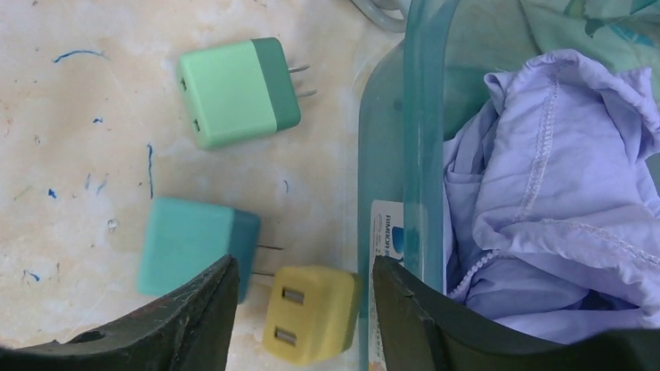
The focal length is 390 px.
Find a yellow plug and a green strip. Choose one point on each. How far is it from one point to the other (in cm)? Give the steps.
Yellow plug: at (314, 302), depth ≈ 16.9 cm
Green strip: at (267, 46), depth ≈ 16.8 cm
Offset in the image plane ≈ 11.4 cm
Depth offset = 16.9 - 16.8 = 0.1 cm
Distance = √(offset in the image plane² + depth offset²) = √(11.4² + 0.1²) = 11.4 cm
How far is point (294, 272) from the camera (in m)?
0.175
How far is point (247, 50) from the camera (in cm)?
16.5
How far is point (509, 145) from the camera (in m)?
0.214
